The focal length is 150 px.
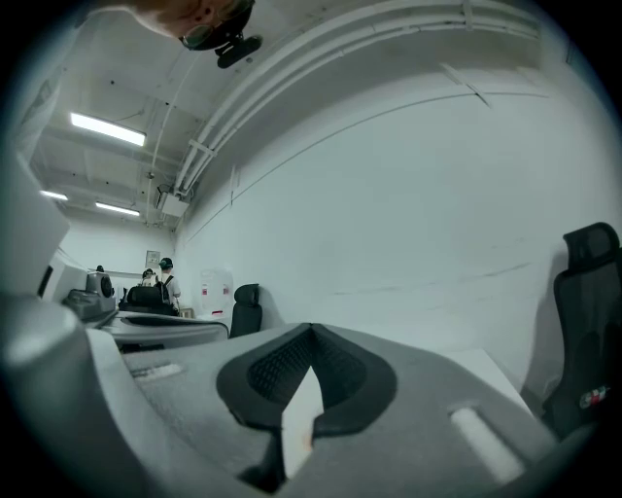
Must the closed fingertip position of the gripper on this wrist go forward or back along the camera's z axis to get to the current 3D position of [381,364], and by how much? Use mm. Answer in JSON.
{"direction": "back", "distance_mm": 50}

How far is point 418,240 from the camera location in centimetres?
59.4

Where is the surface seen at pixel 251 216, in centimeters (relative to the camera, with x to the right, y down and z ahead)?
(-60.2, -31.2, 135.4)

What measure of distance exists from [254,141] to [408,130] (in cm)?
189.4

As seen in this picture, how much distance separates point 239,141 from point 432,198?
282.2 centimetres

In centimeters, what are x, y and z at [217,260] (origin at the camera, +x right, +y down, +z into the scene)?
(-122.3, 15.2, 168.1)

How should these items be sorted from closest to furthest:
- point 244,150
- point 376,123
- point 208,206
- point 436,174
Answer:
point 436,174 < point 376,123 < point 244,150 < point 208,206

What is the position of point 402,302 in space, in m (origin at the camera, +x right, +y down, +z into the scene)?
(0.412, 0.246, 0.590)

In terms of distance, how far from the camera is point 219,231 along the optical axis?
5.776 ft

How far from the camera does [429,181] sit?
0.585 metres

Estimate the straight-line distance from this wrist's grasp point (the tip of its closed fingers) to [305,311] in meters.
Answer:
0.833

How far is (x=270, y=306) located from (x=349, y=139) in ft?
4.390

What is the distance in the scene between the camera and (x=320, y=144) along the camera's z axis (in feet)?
3.313

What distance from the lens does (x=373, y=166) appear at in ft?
2.489

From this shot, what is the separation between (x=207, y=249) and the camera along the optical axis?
1.949 metres

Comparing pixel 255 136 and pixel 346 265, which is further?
pixel 255 136

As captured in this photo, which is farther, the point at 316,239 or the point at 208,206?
the point at 208,206

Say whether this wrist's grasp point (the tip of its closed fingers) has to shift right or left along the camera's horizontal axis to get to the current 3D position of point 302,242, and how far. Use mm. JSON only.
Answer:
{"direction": "left", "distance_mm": 60}

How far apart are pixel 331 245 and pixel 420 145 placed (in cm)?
78.2

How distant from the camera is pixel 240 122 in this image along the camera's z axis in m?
1.185

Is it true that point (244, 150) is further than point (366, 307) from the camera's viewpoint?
Yes

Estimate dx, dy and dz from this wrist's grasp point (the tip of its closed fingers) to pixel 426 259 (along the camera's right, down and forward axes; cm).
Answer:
(51.5, -0.4, 45.7)

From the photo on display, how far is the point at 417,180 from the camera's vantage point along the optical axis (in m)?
0.619

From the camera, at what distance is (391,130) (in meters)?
0.714

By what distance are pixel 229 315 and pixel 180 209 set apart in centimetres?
322.7

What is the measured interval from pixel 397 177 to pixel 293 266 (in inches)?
32.48

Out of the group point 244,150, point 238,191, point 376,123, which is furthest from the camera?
point 244,150
